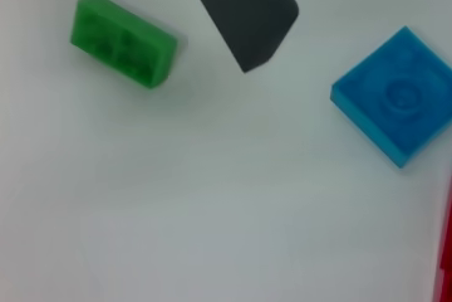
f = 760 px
### Is it false that the green block @ (138, 49) sits left of the photo's centre?
No

### Compared with panning left, does panning the camera right carry more or less chance of the green block @ (138, 49) blocking the middle of the view?
Less

